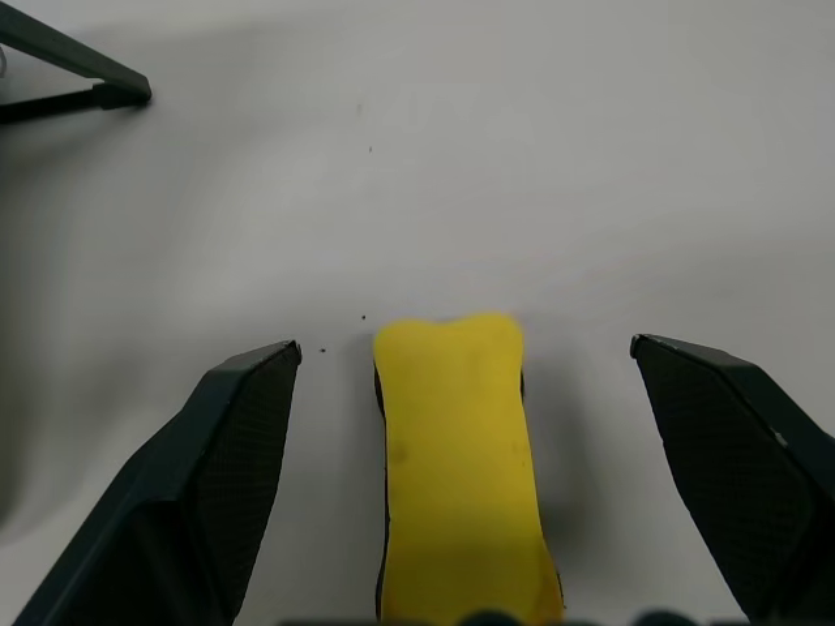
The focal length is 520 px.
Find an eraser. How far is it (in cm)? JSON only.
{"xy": [457, 457], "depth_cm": 10.7}
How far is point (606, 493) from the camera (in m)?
0.117
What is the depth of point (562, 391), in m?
0.131
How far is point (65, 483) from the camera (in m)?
0.128
